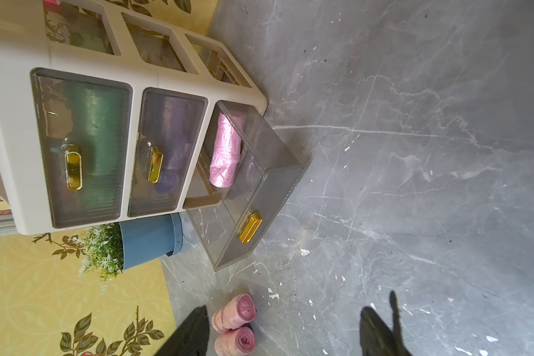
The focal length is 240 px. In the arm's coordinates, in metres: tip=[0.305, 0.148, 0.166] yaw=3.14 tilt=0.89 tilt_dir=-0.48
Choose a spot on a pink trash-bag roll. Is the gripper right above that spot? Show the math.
Pink trash-bag roll: at (227, 142)
Where the gripper would land: (419, 236)
Error right in the picture ≈ -0.233 m
Error up in the picture ≈ 0.085 m
Picture right, in the arm's axes = (cos(yaw), sin(yaw)) = (cos(3.14), sin(3.14)) = (-1.000, 0.002)
Picture up, in the arm's axes = (-sin(yaw), cos(yaw)) = (-0.002, -1.000)
Move = error right × picture right + error up × picture up = -0.233 × (-1.000, 0.002) + 0.085 × (-0.002, -1.000) = (0.233, -0.085) m
Goal = tip + move = (0.305, 0.148) + (0.233, -0.085) = (0.538, 0.063) m
Distance to move = √(0.233² + (-0.085)²) = 0.248 m
Lined up (within 0.02 m)? 0.248 ≥ 0.02, so no
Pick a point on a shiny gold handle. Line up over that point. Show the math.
Shiny gold handle: at (255, 221)
Where the gripper would land: (419, 236)
Error right in the picture ≈ -0.155 m
Error up in the picture ≈ -0.006 m (as if seen from straight overhead; perspective puts the point's pixel above the landing spot)
Picture right, in the arm's axes = (cos(yaw), sin(yaw)) = (cos(3.14), sin(3.14)) = (-1.000, 0.002)
Picture up, in the arm's axes = (-sin(yaw), cos(yaw)) = (-0.002, -1.000)
Move = error right × picture right + error up × picture up = -0.155 × (-1.000, 0.002) + (-0.006) × (-0.002, -1.000) = (0.155, 0.006) m
Goal = tip + move = (0.305, 0.148) + (0.155, 0.006) = (0.460, 0.154) m
Distance to move = √(0.155² + 0.006²) = 0.155 m
Lined up to begin with (within 0.02 m)? 0.155 ≥ 0.02, so no
